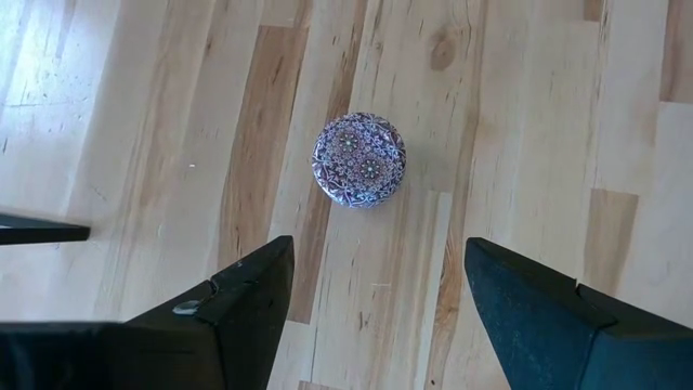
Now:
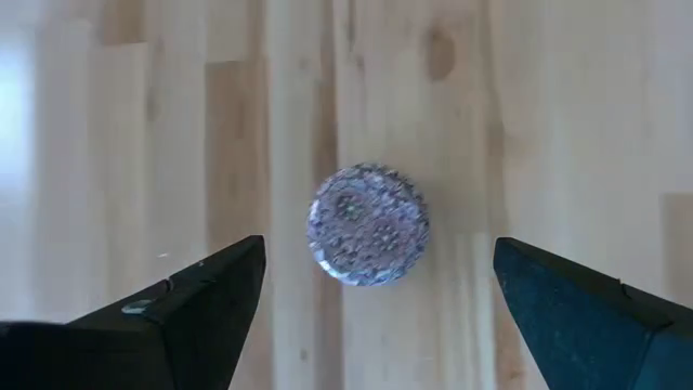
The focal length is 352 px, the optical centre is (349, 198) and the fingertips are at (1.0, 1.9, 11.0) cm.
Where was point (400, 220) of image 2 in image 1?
[383, 158]
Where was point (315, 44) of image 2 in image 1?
[348, 27]
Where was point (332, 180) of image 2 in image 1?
[339, 120]
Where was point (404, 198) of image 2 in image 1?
[390, 142]
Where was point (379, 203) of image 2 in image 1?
[370, 142]
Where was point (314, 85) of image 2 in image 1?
[341, 56]
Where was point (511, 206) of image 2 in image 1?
[475, 175]
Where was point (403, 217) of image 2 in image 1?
[386, 155]
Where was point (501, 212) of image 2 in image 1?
[467, 179]
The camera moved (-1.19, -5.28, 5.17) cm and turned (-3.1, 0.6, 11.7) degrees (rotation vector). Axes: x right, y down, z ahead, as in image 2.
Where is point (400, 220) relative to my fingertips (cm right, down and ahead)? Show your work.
Same point in image 1: (383, 158)
Lens distortion: small
Without the rotation = (383, 158) rotated by (3.1, -0.6, -11.7) degrees = (369, 133)
Parallax in y = 133 − 220 = -87 px
Pixels from centre = 133 − 198 = -65 px
Depth = (focal length × move down − pixels from centre × move ahead) ÷ parallax = (352 × (-5.28) − (-65) × 5.17) ÷ (-87) = (-1858.56 − (-336.05)) ÷ (-87) = -1522.51 ÷ (-87) = 17.5 cm
Right of the camera = (x − centre x) × depth ÷ focal length = (400 − 349) × 17.5 ÷ 352 = 2.5 cm
Down from the camera = (y − centre y) × depth ÷ focal length = (220 − 198) × 17.5 ÷ 352 = 1.1 cm
From the fingertips = (right, down, depth) − fingertips = (2.5, 1.1, 17.5) − (1.0, 1.9, 11.0) = (1.5, -0.8, 6.5) cm
Is that point where the fingertips would close? no
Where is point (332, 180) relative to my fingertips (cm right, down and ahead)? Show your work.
Same point in image 1: (339, 120)
Lens distortion: small
Without the rotation = (339, 120) rotated by (3.1, -0.6, -11.7) degrees = (317, 104)
Parallax in y = 104 − 180 = -76 px
Pixels from centre = 104 − 198 = -94 px
Depth = (focal length × move down − pixels from centre × move ahead) ÷ parallax = (352 × (-5.28) − (-94) × 5.17) ÷ (-76) = (-1858.56 − (-485.98)) ÷ (-76) = -1372.58 ÷ (-76) = 18.1 cm
Right of the camera = (x − centre x) × depth ÷ focal length = (332 − 349) × 18.1 ÷ 352 = -0.9 cm
Down from the camera = (y − centre y) × depth ÷ focal length = (180 − 198) × 18.1 ÷ 352 = -0.9 cm
From the fingertips = (right, down, depth) − fingertips = (-0.9, -0.9, 18.1) − (1.0, 1.9, 11.0) = (-1.9, -2.8, 7.1) cm
Is that point where the fingertips would close? no
